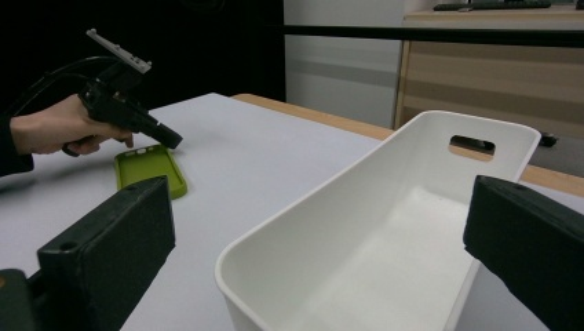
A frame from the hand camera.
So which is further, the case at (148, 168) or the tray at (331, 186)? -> The case.
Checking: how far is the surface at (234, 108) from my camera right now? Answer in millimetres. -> 649 mm.
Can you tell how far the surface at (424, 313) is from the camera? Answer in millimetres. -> 211 mm.
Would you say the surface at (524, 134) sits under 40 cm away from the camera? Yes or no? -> Yes.
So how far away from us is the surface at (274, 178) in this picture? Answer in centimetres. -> 38.5 cm.
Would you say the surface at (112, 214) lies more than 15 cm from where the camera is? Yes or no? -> No.
